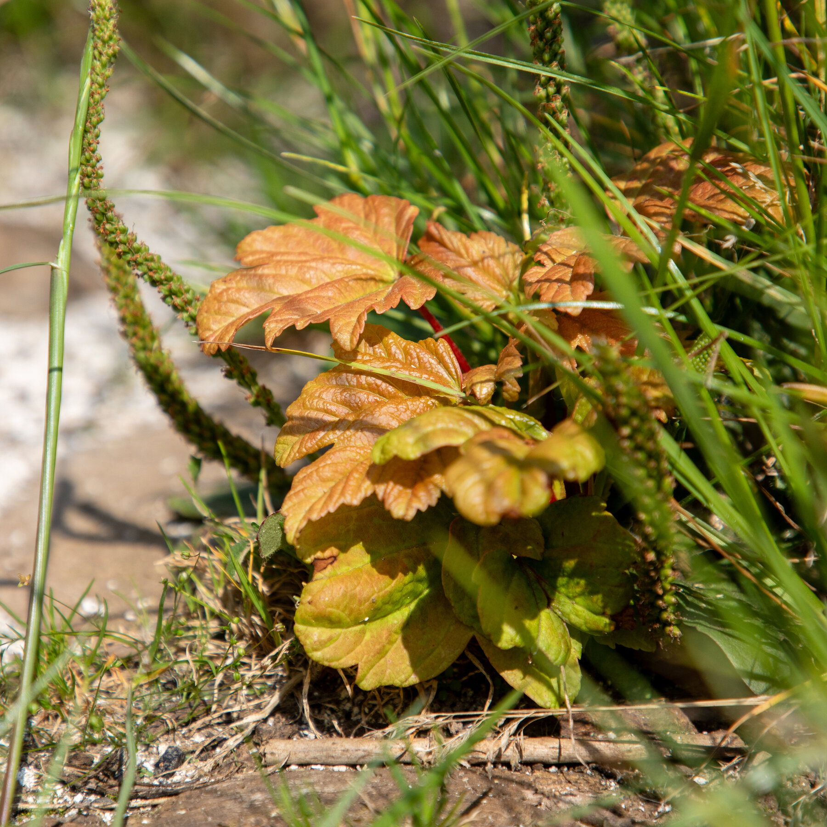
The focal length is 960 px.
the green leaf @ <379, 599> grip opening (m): 0.05
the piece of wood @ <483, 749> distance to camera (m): 0.26
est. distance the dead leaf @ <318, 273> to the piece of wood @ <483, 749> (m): 0.15
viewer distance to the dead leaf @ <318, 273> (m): 0.29
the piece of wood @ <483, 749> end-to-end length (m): 0.13
